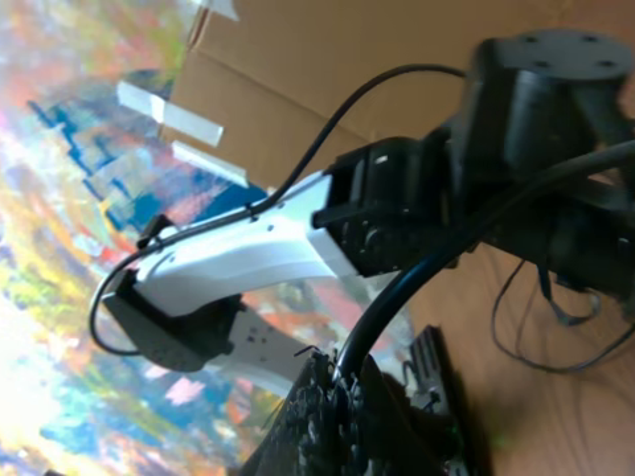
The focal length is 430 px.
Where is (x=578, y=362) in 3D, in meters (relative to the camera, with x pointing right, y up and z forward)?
(0.280, -0.134, 0.449)

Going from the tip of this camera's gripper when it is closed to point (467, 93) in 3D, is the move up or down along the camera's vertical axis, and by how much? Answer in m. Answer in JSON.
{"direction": "up", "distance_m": 0.105}

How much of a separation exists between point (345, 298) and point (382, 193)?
96.0cm

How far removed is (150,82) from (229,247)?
740 mm

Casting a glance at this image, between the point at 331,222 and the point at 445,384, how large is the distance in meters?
0.46

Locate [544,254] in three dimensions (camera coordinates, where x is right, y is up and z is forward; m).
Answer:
(0.124, -0.009, 0.230)

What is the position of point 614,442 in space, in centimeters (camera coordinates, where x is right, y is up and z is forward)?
(27.2, -18.7, 38.1)

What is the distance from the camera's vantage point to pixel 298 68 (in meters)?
0.83

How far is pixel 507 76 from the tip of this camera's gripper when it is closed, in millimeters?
161

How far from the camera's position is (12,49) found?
2.809 ft

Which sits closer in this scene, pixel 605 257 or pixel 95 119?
pixel 605 257

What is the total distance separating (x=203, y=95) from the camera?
869mm

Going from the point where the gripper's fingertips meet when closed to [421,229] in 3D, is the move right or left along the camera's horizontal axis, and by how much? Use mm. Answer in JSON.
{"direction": "right", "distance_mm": 53}

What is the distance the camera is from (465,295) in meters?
0.69

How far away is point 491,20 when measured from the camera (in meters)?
0.78

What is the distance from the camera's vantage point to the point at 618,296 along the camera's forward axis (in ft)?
0.71

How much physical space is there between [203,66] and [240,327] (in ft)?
2.00

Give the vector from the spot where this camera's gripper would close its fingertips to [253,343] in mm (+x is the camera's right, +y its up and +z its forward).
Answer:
(-65, -69, 330)

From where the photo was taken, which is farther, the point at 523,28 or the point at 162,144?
the point at 162,144

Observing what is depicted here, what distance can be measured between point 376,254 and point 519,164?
0.09 m

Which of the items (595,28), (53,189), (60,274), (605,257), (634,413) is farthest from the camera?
(60,274)

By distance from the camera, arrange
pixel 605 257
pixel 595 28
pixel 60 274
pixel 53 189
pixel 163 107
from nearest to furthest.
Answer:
pixel 605 257 → pixel 595 28 → pixel 163 107 → pixel 53 189 → pixel 60 274

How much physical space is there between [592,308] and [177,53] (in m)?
0.83

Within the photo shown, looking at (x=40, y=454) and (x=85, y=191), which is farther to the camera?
(x=40, y=454)

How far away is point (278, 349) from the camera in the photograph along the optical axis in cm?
44.4

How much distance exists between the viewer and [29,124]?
0.92 m

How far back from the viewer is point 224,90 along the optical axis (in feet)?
2.82
